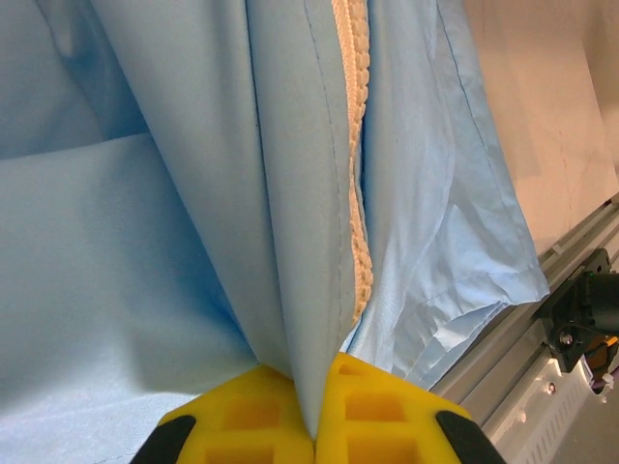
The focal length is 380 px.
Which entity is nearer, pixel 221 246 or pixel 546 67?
pixel 221 246

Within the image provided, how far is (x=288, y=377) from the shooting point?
0.252 feet

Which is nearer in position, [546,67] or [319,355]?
[319,355]

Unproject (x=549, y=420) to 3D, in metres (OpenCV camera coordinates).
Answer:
(0.219, 0.172, 0.344)

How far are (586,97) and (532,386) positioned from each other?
17.40 inches

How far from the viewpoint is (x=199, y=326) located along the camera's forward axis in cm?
10.3

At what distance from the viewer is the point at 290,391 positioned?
72 mm

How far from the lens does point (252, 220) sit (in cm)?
7.7

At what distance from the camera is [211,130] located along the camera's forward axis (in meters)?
0.08

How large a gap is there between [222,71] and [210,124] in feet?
0.04

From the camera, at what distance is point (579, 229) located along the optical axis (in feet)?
1.53

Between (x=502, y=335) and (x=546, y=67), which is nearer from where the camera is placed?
(x=502, y=335)

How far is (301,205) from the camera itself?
0.239 feet

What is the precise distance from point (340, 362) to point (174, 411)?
36 millimetres

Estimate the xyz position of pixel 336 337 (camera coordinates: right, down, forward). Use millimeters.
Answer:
(5, 21, 77)

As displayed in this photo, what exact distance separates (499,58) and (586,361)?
34.0 centimetres

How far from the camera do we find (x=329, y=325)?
0.244ft
